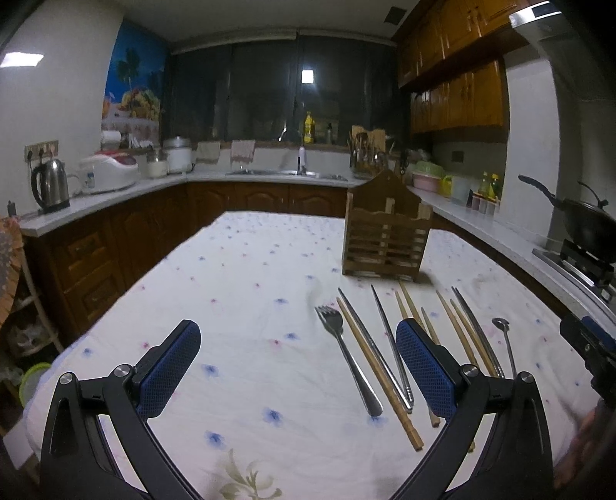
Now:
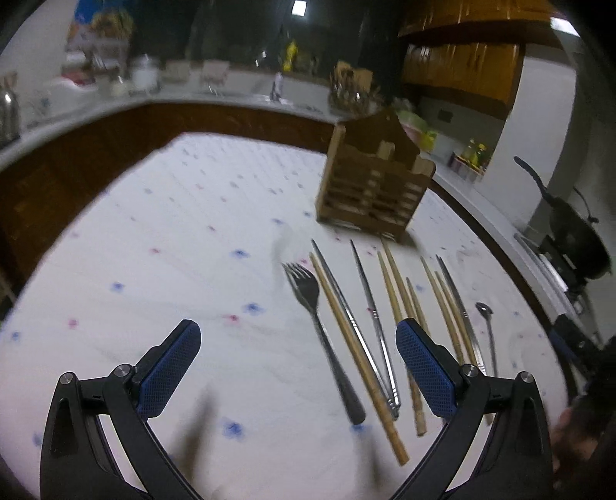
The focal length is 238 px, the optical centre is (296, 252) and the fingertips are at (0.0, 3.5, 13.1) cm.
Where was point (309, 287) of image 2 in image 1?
[335, 319]
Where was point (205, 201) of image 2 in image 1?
[250, 265]
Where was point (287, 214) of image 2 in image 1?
[317, 271]
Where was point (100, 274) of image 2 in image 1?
[166, 316]
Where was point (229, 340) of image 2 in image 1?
[271, 358]
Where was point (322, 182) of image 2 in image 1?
[344, 242]
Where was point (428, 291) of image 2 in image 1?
[442, 316]
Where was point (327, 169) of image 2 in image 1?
[345, 231]
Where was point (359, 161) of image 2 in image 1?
[367, 219]
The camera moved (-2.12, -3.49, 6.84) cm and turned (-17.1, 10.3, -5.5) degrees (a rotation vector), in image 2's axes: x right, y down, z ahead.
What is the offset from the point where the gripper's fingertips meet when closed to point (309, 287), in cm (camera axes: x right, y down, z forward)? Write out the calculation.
In image 1: (335, 319)
Lens distortion: too large to triangulate
Depth by eye ≈ 22.0 cm
Right of the camera = (x − centre x) × depth ÷ focal length = (309 − 296) × 22.0 ÷ 238 = 1.2 cm
Down from the camera = (y − centre y) × depth ÷ focal length = (287 − 252) × 22.0 ÷ 238 = 3.2 cm
From the fingertips = (right, down, depth) − fingertips = (1.2, 3.2, 22.0) − (0.0, 3.5, 13.1) = (1.2, -0.3, 8.9) cm
Between the fingers? no
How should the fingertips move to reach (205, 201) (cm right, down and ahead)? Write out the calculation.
In image 1: (250, 265)
Lens distortion: too large to triangulate
Depth by eye ≈ 31.0 cm
Right of the camera ≈ -12.8 cm
Down from the camera ≈ -7.1 cm
From the fingertips = (right, down, depth) − fingertips = (-12.8, -7.1, 31.0) − (0.0, 3.5, 13.1) = (-12.8, -10.6, 17.9) cm
Between the fingers? no
